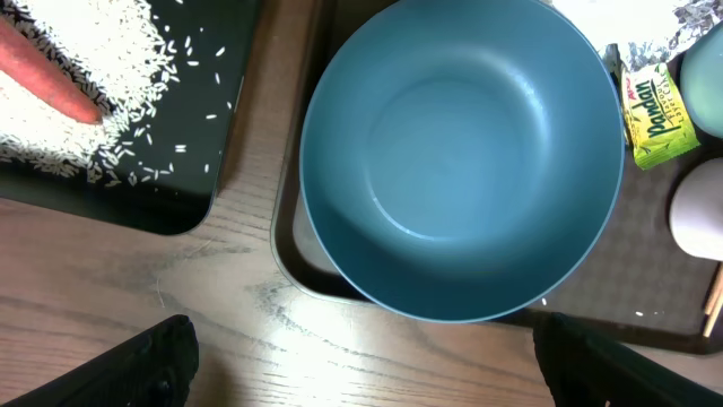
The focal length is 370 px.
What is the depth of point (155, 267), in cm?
26.0
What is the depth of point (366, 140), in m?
0.253
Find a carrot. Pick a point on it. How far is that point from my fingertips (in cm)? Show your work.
Where the fingertips would meet: at (360, 334), depth ≈ 9.5 cm
Carrot: at (26, 66), depth ≈ 20.7 cm
Ahead = object depth - fingertip depth = 20.7 - 9.5 = 11.2 cm
Right of the fingertips ≈ -19.2 cm
Down from the fingertips ≈ -11.3 cm
Total distance = √(ahead² + right² + down²) = √(11.2² + (-19.2)² + (-11.3)²) = 24.9 cm
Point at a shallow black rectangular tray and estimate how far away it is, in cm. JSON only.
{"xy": [162, 207], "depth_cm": 24.8}
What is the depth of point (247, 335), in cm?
27.8
